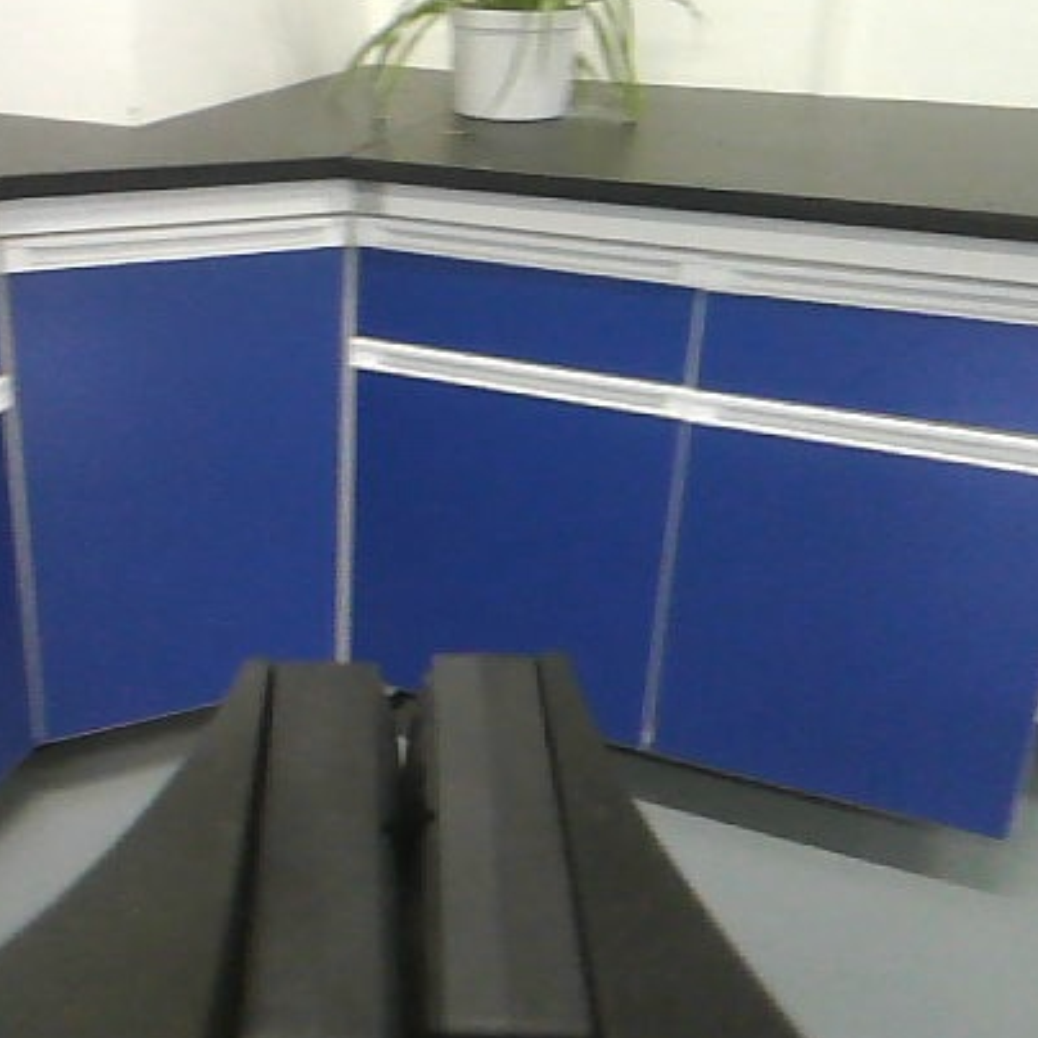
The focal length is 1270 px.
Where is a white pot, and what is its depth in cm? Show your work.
Location: (512, 55)
Endpoints: (456, 65), (574, 65)
Apparent size = 574 − 456 = 118 px
True size ≈ 14.1 cm
Depth = focal length × true size ÷ apparent size = 1270 × 14.1 ÷ 118 = 151.8 cm
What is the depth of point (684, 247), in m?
1.25
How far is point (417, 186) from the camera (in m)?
1.33
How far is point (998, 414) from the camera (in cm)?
122.1
